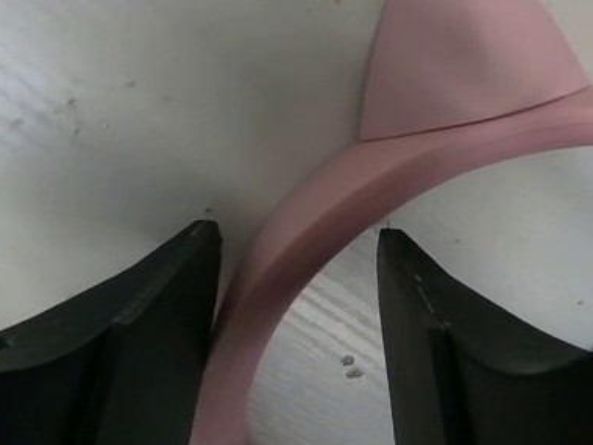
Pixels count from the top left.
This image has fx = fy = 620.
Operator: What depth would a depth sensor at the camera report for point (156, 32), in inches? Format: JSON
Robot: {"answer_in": 5.0}
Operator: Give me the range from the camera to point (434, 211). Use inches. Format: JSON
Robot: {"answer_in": 6.2}
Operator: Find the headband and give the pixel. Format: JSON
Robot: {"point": [289, 258]}
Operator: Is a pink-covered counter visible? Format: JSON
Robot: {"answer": false}
